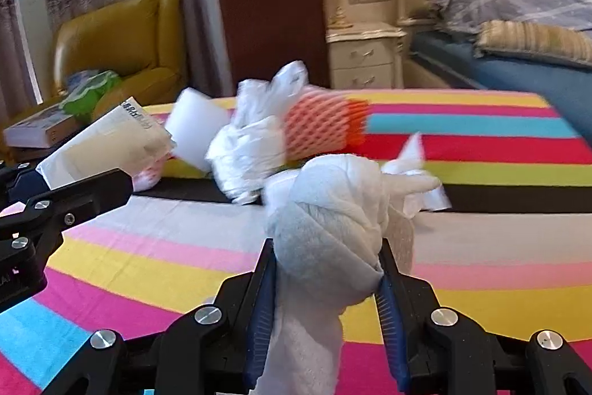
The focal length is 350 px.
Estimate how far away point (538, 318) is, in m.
0.179
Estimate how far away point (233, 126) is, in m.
0.321
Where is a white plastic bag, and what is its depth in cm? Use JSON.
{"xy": [246, 151], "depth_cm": 30.9}
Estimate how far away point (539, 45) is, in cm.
110.4
